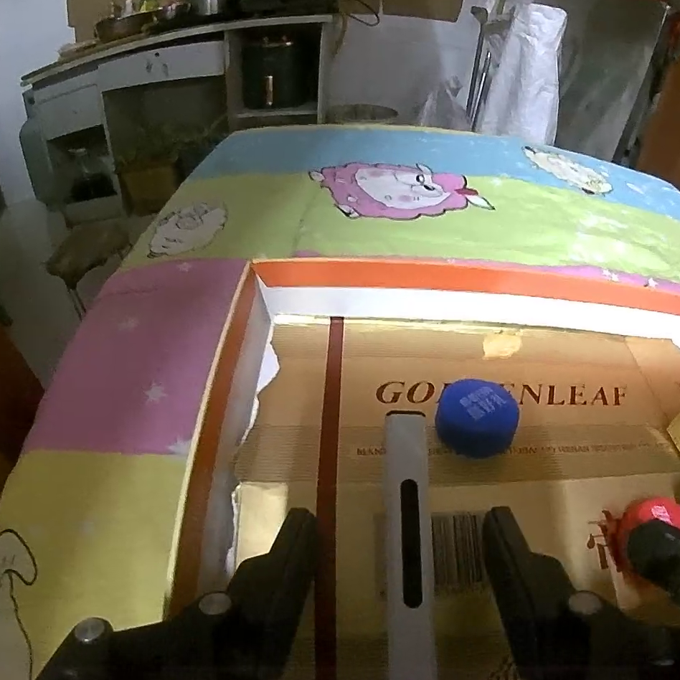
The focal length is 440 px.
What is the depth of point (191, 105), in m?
1.223
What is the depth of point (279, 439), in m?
0.152
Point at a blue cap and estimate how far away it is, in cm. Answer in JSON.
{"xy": [478, 412], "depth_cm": 15.0}
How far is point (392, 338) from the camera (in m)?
0.190
